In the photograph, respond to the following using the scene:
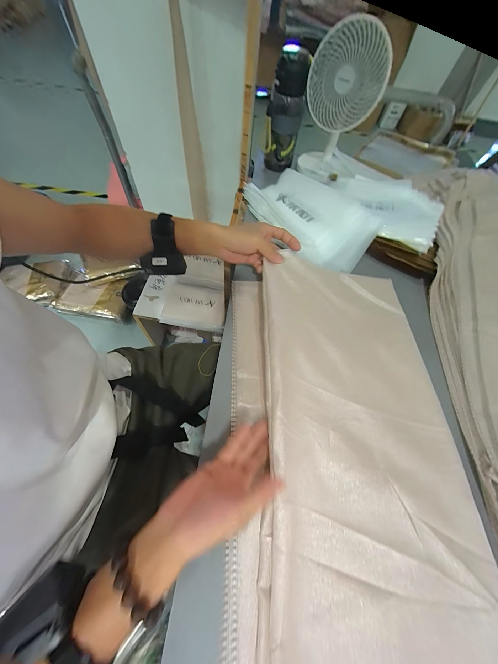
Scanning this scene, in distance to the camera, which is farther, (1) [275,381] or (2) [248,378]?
(2) [248,378]

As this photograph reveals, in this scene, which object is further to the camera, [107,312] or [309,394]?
[107,312]

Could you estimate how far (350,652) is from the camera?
24.9cm

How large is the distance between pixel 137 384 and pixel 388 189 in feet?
2.395

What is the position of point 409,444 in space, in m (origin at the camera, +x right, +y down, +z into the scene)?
(0.239, 0.168, 0.340)

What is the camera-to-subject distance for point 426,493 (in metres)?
0.316

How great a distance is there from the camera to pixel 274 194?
23.34 inches

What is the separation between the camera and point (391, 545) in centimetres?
28.2

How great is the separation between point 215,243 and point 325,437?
0.350m

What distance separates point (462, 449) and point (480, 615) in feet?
0.606

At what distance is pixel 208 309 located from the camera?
0.818 m

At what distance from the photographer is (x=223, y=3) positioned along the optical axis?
1.195ft

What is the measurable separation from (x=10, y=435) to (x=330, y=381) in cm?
38.3

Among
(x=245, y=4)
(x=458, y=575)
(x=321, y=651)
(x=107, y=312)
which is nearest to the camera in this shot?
(x=321, y=651)

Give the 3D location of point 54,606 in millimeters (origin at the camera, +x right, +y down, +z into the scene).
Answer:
(-154, 217, 180)

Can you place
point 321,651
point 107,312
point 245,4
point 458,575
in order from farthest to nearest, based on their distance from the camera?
point 107,312, point 245,4, point 458,575, point 321,651

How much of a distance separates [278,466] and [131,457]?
0.809ft

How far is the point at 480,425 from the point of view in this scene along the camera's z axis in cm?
36.1

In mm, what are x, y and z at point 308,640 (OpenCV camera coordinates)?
(65, 335, 248)

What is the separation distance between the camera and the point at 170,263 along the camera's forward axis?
14.89 inches

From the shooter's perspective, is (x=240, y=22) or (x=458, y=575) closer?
(x=458, y=575)

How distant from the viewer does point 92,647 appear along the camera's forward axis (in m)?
0.188

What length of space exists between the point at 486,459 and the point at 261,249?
0.472 m
